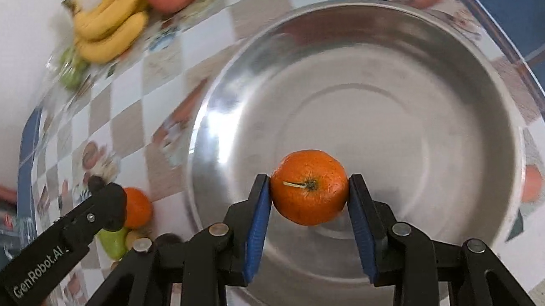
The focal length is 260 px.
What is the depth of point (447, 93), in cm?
16.7
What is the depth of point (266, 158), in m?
0.191
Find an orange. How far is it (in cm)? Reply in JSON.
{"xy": [308, 184], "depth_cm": 10.7}
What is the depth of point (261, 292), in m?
0.132
